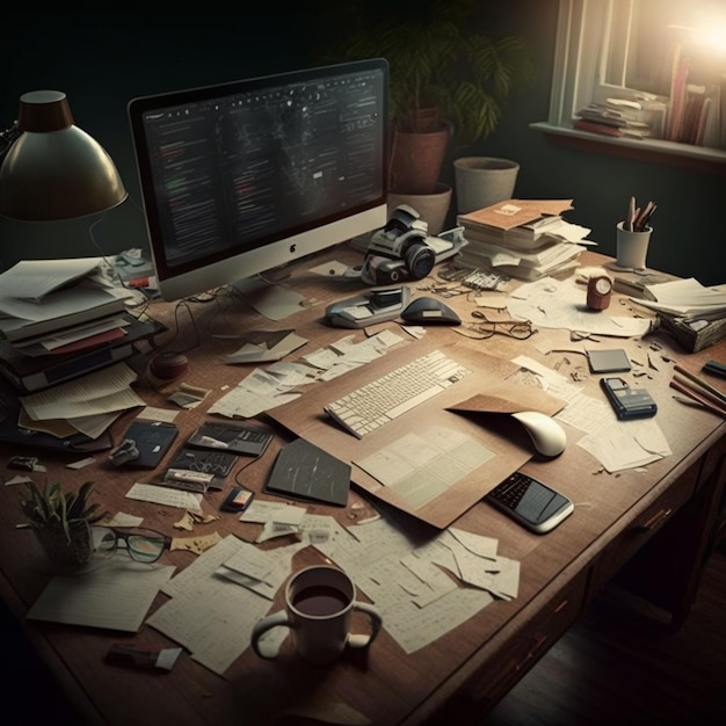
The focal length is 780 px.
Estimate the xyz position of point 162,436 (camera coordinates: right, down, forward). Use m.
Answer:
(-0.37, 0.14, 1.42)

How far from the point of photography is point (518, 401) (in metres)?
1.48

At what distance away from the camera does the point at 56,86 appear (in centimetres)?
235

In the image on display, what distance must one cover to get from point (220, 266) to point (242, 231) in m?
0.10

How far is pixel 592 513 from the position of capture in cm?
125

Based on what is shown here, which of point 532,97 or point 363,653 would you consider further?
point 532,97

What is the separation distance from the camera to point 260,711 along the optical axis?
0.94 metres

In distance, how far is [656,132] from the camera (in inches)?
102

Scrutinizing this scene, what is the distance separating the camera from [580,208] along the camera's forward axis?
2.86 meters

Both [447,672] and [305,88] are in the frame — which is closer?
[447,672]

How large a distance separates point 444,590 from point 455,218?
2.32m

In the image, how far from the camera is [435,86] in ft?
8.93

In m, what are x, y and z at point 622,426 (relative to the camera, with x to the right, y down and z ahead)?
(0.49, 0.12, 1.46)

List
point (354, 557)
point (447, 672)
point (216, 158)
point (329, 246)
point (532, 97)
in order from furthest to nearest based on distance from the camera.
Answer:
point (532, 97) > point (329, 246) > point (216, 158) > point (354, 557) > point (447, 672)

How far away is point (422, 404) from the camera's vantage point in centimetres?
151

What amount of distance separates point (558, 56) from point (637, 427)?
175cm

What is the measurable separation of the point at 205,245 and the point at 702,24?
5.88ft

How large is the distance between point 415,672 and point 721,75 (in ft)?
6.97

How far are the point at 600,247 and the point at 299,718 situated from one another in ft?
7.54

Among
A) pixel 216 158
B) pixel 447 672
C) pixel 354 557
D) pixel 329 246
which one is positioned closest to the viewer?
pixel 447 672

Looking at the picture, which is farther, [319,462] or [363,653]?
[319,462]

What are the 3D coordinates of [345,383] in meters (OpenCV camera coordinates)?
(-0.04, 0.04, 1.58)

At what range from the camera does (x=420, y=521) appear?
4.00 ft
